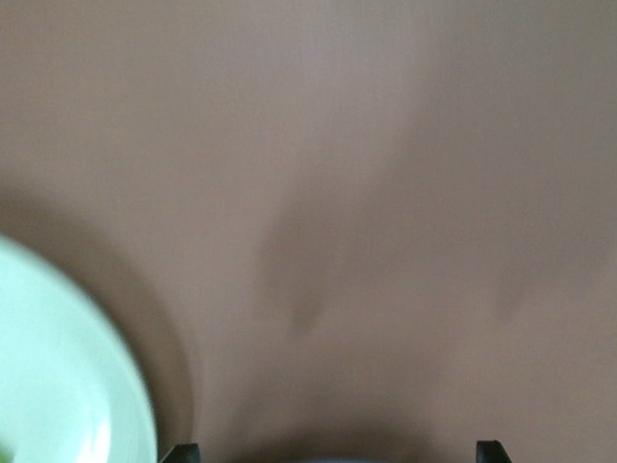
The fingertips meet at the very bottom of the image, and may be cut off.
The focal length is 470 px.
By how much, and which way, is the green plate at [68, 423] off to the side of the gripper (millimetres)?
135 millimeters left, roughly.

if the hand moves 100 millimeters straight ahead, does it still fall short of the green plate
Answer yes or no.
No

